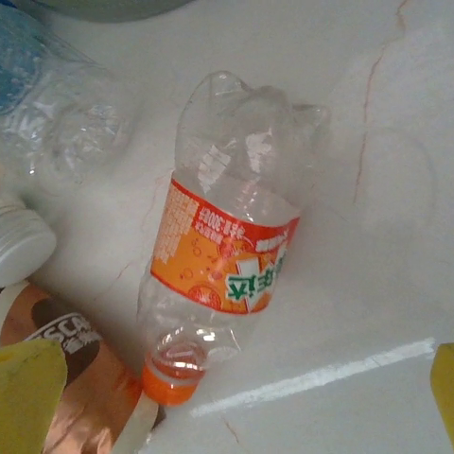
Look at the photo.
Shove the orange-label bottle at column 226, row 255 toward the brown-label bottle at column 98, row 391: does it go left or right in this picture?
left

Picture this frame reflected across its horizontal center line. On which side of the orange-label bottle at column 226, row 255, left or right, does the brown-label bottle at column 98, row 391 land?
left

